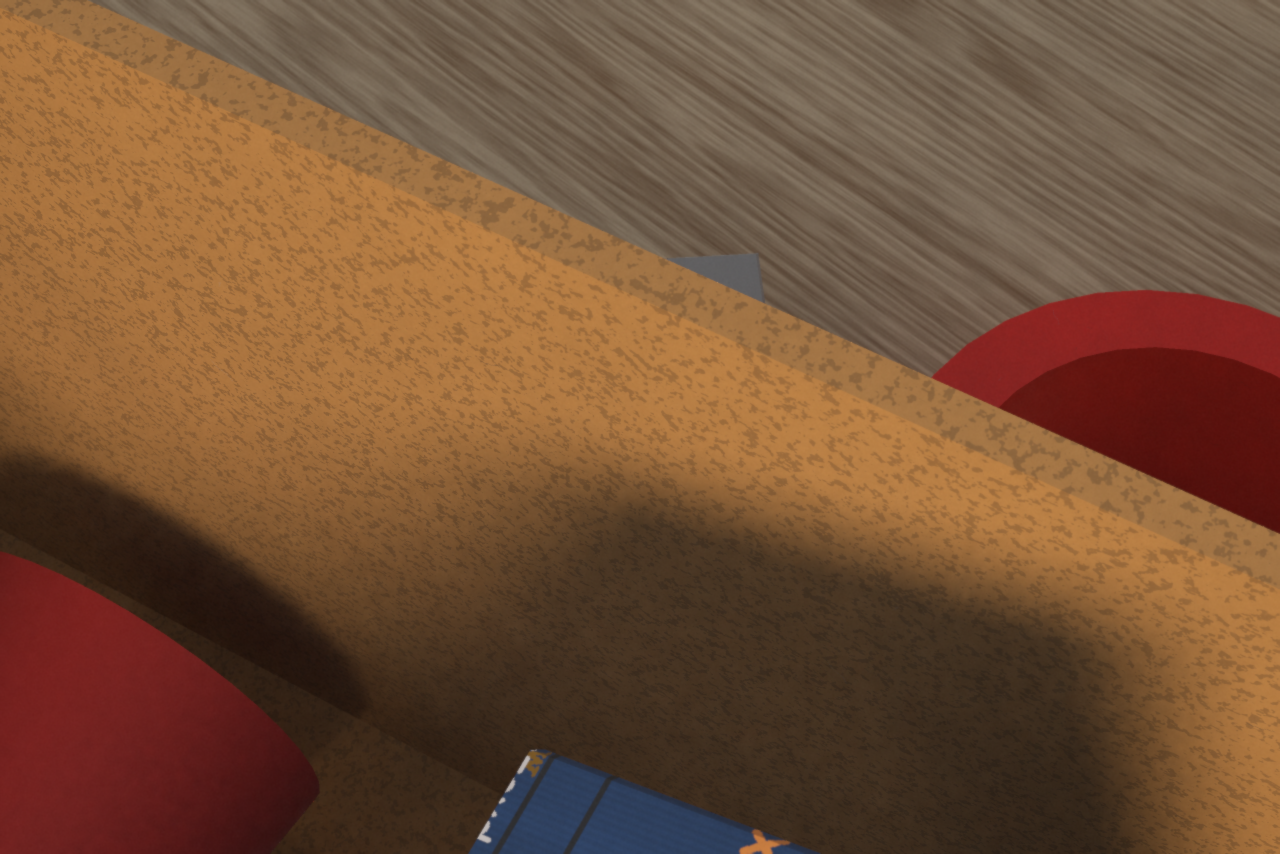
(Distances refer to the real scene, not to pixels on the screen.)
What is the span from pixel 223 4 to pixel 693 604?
0.807ft

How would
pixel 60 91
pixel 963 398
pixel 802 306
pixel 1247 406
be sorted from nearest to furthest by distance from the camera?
pixel 963 398, pixel 60 91, pixel 1247 406, pixel 802 306

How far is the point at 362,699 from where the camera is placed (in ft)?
1.060

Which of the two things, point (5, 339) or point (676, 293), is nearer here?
point (676, 293)

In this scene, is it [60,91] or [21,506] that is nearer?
[60,91]

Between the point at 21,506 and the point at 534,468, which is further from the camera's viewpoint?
the point at 21,506

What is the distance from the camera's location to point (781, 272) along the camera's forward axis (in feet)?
1.271

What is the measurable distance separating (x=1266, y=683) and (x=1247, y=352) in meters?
0.156

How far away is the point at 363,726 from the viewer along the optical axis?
0.333 metres

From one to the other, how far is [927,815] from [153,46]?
132 millimetres

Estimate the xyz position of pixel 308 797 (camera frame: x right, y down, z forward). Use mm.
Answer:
(-51, 57, 294)

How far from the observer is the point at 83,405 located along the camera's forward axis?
27.6cm

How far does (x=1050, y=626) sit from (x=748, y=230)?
21.3 cm

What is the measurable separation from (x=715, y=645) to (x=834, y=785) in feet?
0.101

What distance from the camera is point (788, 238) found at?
0.392 metres

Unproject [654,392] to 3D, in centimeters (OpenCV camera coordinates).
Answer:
(0.1, -0.3, 19.1)

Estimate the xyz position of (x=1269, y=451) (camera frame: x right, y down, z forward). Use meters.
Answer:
(0.111, 0.004, 0.336)

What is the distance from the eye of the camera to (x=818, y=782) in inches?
9.89

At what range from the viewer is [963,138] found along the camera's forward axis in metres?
0.406

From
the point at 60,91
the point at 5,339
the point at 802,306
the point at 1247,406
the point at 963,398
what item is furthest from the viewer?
the point at 802,306

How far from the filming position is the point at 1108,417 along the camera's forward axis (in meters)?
0.342

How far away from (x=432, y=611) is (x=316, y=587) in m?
0.026

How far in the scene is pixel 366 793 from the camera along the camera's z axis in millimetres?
327
